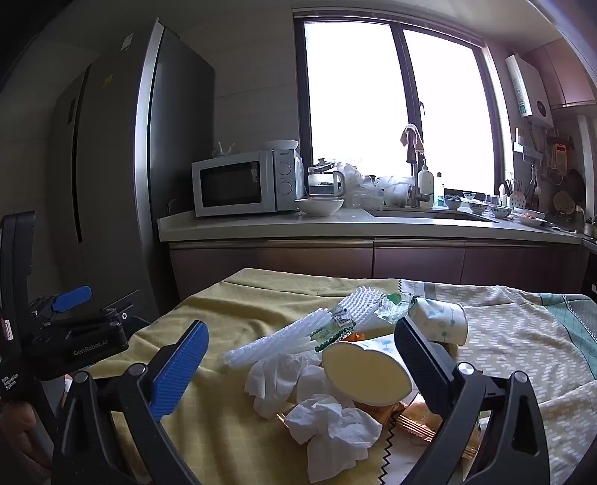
the white bowl near x=319, y=205 depth value = 80 cm
measured depth of the kitchen counter near x=335, y=226 = 67 cm
distance camera to the microwave near x=243, y=182 = 85 cm
3D dist the microwave near x=243, y=182 to the kitchen counter near x=335, y=226 = 43 cm
the spot at x=396, y=353 depth (from camera) = 16 cm
nearer of the spot at x=141, y=118 and the squashed paper cup near x=363, y=373 = the squashed paper cup near x=363, y=373
lens-to-cloth-covered table near x=208, y=418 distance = 17 cm
the spot at x=303, y=106 vs the spot at x=290, y=420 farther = the spot at x=303, y=106
